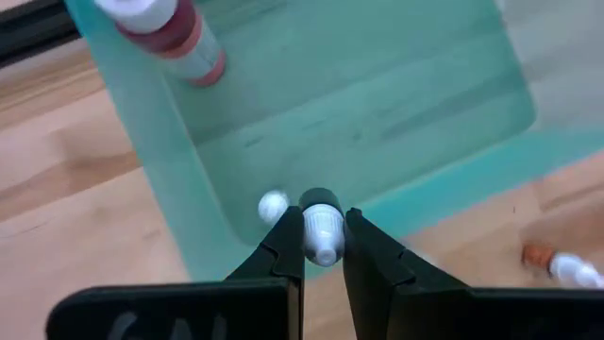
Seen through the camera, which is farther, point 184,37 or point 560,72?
point 560,72

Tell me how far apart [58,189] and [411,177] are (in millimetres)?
242

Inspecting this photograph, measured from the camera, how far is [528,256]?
0.713 ft

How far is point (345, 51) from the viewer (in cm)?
20.9

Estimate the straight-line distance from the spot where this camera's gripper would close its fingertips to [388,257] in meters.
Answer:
0.040

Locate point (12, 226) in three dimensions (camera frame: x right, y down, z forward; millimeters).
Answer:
(-196, 36, 203)

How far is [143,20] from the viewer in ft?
0.378

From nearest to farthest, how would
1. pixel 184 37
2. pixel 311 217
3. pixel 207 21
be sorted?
pixel 311 217
pixel 184 37
pixel 207 21

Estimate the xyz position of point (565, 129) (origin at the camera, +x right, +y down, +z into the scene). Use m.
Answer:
(0.189, -0.031, 0.219)

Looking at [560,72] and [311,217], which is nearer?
[311,217]

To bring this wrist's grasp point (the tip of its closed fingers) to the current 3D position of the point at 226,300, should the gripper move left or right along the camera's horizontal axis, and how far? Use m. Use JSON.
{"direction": "left", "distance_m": 0.019}

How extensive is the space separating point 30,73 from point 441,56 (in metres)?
0.279

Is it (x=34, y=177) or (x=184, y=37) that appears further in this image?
(x=34, y=177)

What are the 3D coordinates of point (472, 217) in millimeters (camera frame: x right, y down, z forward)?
(121, 33, 218)

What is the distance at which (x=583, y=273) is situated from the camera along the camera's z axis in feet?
0.590

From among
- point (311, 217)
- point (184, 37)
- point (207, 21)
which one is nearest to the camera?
point (311, 217)

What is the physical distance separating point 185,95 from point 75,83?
0.244 ft

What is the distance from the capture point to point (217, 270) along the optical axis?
210mm

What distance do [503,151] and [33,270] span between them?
336 mm

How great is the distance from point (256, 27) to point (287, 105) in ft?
0.182

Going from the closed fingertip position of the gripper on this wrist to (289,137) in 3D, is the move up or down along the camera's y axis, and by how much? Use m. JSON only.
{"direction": "up", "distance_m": 0.043}

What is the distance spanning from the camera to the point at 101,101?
0.668 feet

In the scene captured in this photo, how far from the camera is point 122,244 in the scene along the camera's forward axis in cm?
20.7

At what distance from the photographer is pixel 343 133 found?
0.211m

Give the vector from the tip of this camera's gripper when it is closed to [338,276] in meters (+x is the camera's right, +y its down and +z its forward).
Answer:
(0.014, 0.054, 0.105)

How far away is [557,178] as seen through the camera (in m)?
0.220

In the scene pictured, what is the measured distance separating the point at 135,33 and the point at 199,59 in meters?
0.042
